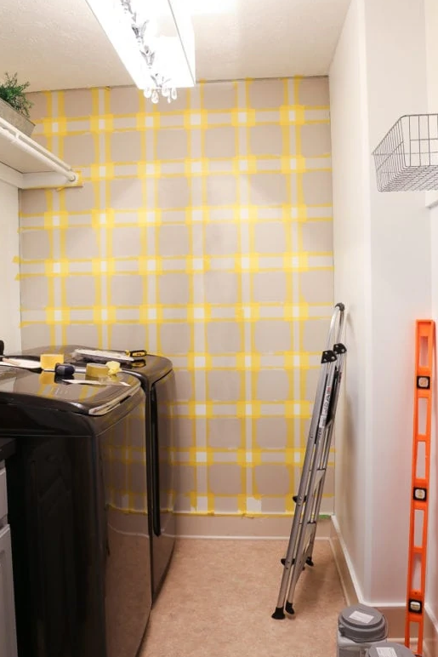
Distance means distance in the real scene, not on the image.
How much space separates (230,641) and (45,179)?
2.38 metres

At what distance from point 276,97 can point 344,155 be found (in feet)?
2.24

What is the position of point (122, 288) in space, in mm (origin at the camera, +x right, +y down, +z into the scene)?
(-537, -226, 3180)

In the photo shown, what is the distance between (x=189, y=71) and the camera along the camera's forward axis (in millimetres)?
2270

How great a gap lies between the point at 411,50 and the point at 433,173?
78 cm

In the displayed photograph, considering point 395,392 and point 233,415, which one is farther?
point 233,415

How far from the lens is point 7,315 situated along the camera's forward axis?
304 cm

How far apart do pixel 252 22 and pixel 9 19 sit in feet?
3.42

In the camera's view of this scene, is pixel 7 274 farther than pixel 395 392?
Yes

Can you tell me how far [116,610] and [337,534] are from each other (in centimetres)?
153

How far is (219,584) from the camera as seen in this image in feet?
8.90

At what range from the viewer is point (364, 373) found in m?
2.27

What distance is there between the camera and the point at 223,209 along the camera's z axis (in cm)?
314

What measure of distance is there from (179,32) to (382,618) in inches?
85.3

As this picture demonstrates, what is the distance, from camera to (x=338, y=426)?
299 cm

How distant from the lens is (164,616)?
95.6 inches

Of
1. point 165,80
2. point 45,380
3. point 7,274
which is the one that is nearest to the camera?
point 45,380

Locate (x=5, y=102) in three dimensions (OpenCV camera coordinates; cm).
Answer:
(-89, -94, 235)

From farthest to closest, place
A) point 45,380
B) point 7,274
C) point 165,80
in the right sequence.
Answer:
point 7,274
point 165,80
point 45,380

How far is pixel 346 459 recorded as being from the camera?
2729 mm

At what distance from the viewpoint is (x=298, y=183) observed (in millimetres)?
3120

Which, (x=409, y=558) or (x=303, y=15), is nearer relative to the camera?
(x=409, y=558)

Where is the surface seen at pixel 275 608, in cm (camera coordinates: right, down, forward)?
(24, 120, 250)
